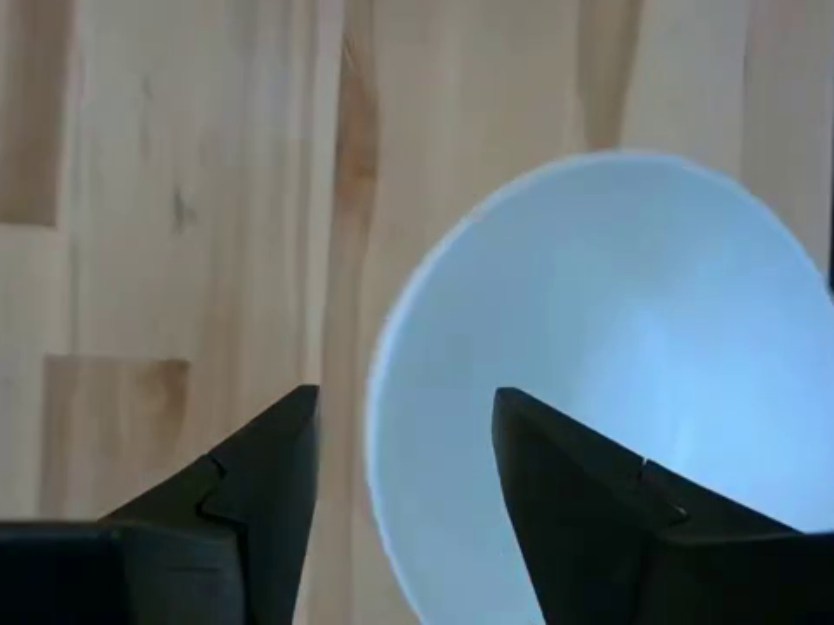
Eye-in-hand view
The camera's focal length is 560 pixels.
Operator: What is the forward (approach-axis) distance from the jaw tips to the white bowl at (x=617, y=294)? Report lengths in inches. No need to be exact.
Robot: 4 inches
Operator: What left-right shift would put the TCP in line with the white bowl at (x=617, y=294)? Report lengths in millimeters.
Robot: 80 millimeters right
